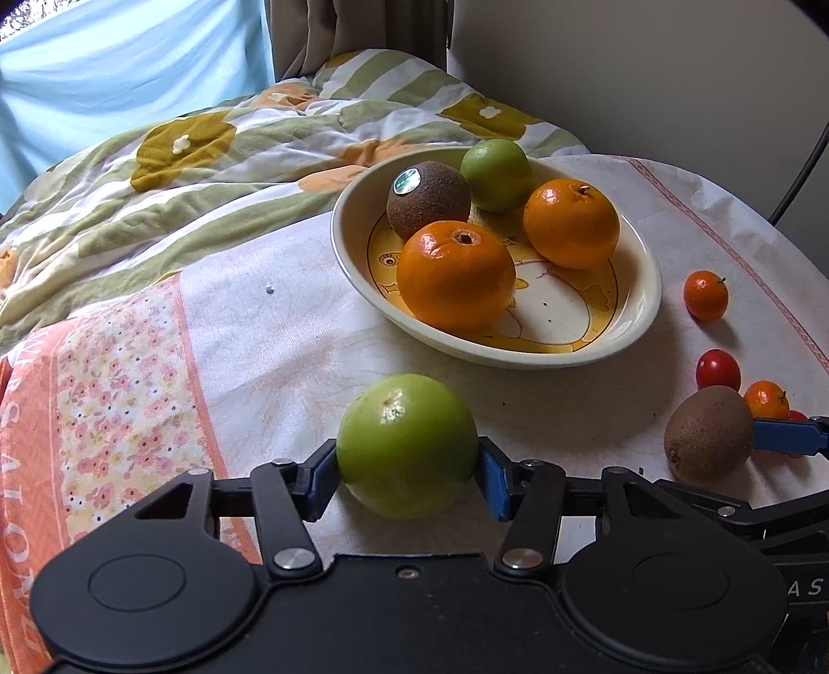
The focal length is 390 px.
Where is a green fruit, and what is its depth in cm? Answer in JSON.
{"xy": [407, 438], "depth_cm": 11.4}
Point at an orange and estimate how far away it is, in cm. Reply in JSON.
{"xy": [456, 270], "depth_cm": 16.4}
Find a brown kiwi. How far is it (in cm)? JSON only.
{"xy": [709, 434], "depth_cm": 13.7}
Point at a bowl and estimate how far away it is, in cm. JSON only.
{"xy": [565, 317], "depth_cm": 20.5}
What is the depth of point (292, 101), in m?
0.797
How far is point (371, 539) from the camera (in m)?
0.144
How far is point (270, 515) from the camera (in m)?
0.076
